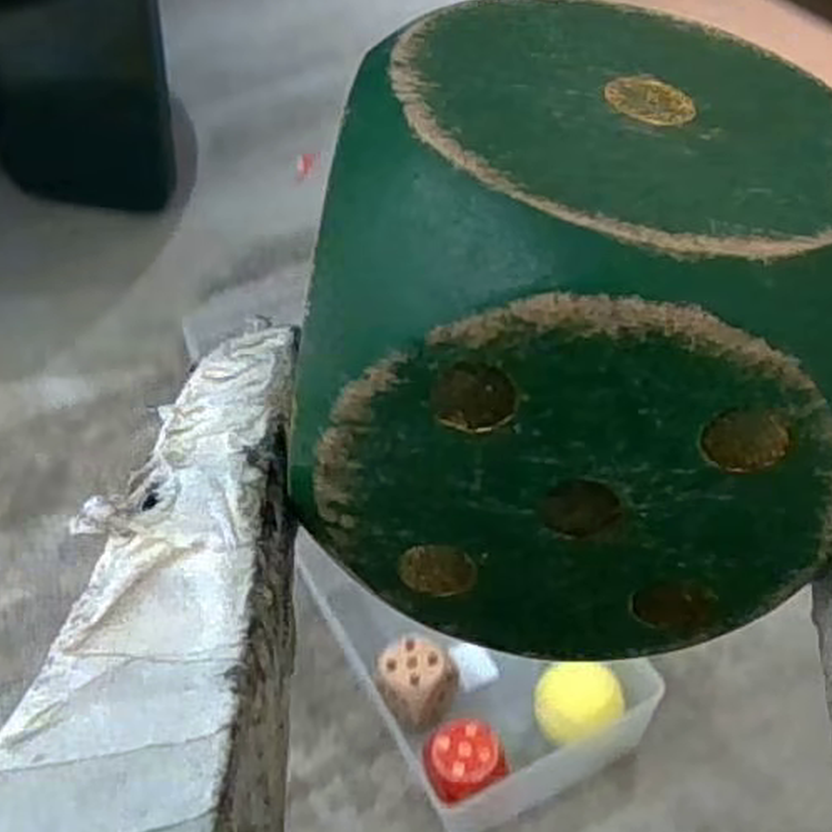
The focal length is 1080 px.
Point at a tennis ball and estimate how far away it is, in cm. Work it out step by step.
Position in the image: (580, 685)
Edges: (534, 711), (622, 689)
Size in the image = sqrt((622 - 534)^2 + (711 - 689)^2) = 91 px
Actual size: about 6.4 cm
Distance = focal length * actual size / size in the image = 1080 * 6.4 / 91 = 76.0 cm
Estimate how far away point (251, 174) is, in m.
1.39
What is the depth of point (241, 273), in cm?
123.9
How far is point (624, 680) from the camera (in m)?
0.77
